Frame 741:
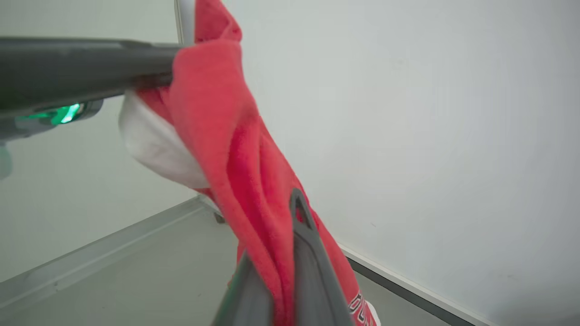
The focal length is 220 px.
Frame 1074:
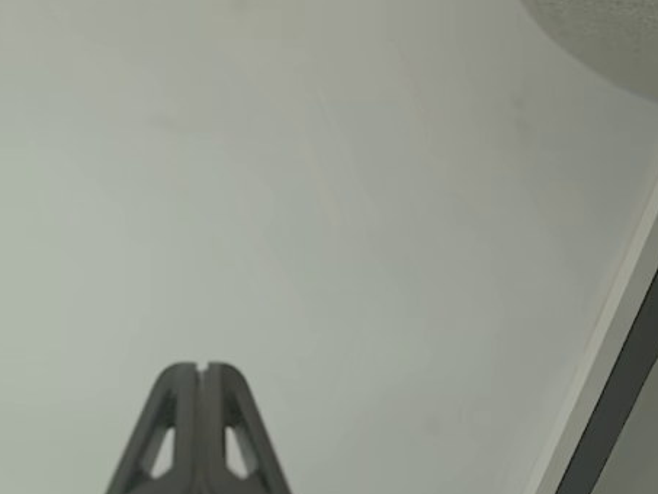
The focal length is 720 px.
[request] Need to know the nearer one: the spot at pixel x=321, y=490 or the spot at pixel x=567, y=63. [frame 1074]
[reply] Comparing the spot at pixel x=321, y=490 and the spot at pixel x=567, y=63, the smaller distance from the camera belongs to the spot at pixel x=567, y=63.
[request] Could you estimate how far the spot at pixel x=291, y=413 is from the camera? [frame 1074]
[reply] The spot at pixel x=291, y=413 has a depth from the camera of 646 millimetres.
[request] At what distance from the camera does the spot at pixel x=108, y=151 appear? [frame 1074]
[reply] In camera coordinates, the spot at pixel x=108, y=151 has a depth of 537 millimetres.
